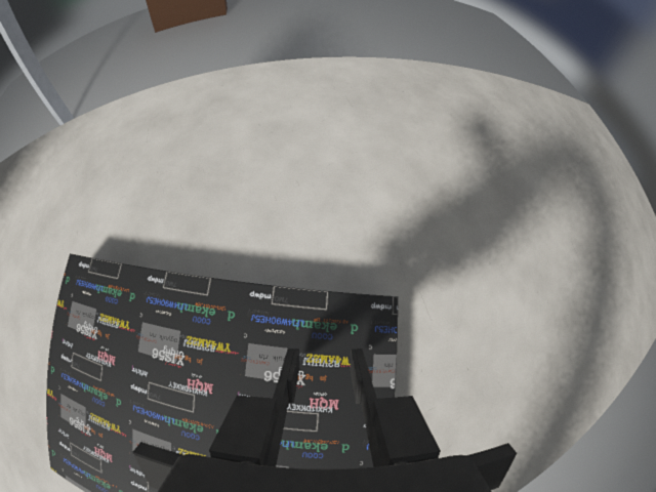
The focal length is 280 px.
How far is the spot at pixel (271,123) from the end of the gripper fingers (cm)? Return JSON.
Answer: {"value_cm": 20.9}
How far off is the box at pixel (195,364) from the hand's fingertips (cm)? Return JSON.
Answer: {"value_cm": 7.5}
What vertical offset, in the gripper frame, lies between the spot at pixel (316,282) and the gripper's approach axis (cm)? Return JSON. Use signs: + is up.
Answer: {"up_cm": 2.9}
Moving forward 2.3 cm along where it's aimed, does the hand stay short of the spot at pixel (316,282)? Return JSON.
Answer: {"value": true}
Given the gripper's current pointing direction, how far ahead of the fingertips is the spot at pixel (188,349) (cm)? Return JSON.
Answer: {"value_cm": 0.6}
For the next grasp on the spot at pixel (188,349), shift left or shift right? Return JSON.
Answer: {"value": "left"}
